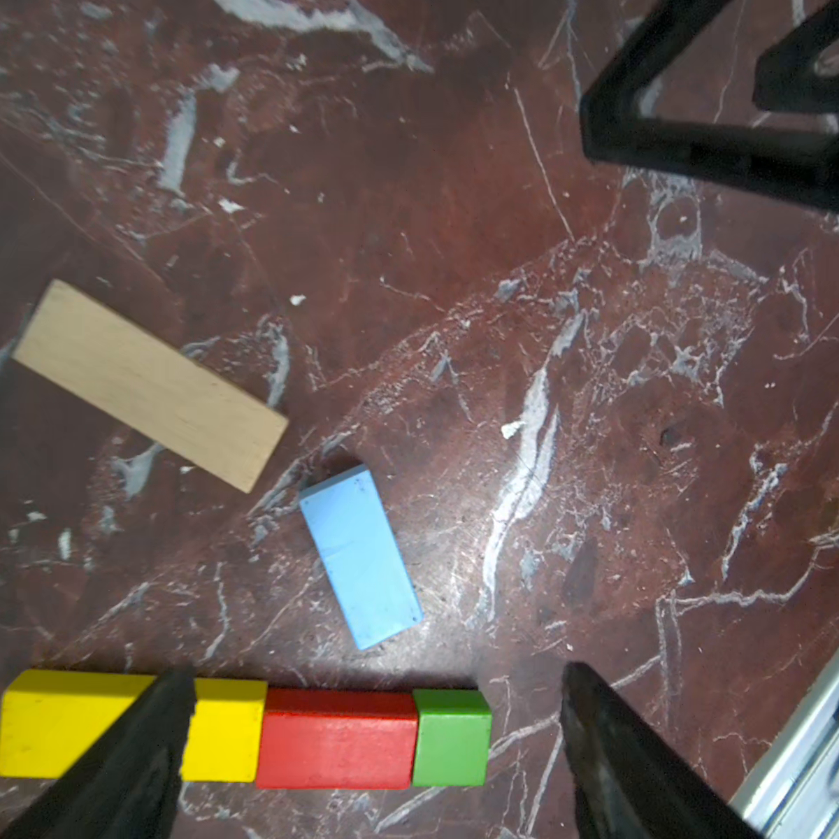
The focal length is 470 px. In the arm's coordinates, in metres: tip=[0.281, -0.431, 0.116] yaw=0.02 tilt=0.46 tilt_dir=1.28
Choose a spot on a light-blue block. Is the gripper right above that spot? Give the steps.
Light-blue block: at (341, 505)
Going straight down, the gripper lands at: (342, 552)
Error right in the picture ≈ -0.001 m
Error up in the picture ≈ 0.017 m
Picture right, in the arm's axes = (cos(yaw), sin(yaw)) = (cos(0.02), sin(0.02)) = (1.000, 0.020)
Picture up, in the arm's axes = (-sin(yaw), cos(yaw)) = (-0.020, 1.000)
Move = error right × picture right + error up × picture up = -0.001 × (1.000, 0.020) + 0.017 × (-0.020, 1.000) = (-0.001, 0.017) m
Target = tip + move = (0.281, -0.431) + (-0.001, 0.017) = (0.280, -0.414) m
Length of the move = √((-0.001)² + 0.017²) = 0.017 m
Lined up (within 0.02 m)? 0.017 < 0.02, so yes
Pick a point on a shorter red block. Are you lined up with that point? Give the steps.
Shorter red block: at (336, 738)
Going straight down, the gripper lands at: (342, 552)
Error right in the picture ≈ -0.002 m
Error up in the picture ≈ -0.069 m
Picture right, in the arm's axes = (cos(yaw), sin(yaw)) = (cos(0.02), sin(0.02)) = (1.000, 0.020)
Picture up, in the arm's axes = (-sin(yaw), cos(yaw)) = (-0.020, 1.000)
Move = error right × picture right + error up × picture up = -0.002 × (1.000, 0.020) + (-0.069) × (-0.020, 1.000) = (-0.001, -0.069) m
Target = tip + move = (0.281, -0.431) + (-0.001, -0.069) = (0.280, -0.500) m
Length of the move = √((-0.001)² + (-0.069)²) = 0.069 m
Lined up (within 0.02 m)? 0.069 ≥ 0.02, so no
